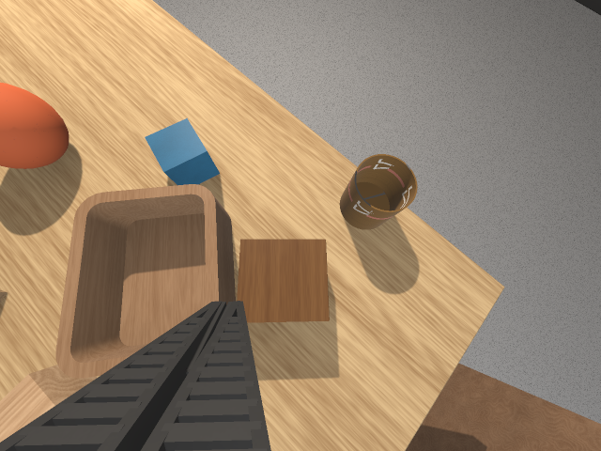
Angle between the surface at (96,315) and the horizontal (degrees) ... 90 degrees
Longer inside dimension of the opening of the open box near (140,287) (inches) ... 4 in
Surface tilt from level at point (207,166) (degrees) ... 90 degrees
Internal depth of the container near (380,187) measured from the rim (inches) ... 2 in
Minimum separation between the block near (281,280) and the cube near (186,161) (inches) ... 3 in
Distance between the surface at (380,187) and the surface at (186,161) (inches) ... 8 in
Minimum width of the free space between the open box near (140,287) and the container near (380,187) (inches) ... 5 in
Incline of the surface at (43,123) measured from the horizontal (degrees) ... 77 degrees
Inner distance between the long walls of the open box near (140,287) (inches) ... 3 in
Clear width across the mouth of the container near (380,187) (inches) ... 2 in
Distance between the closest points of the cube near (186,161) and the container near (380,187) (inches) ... 5 in
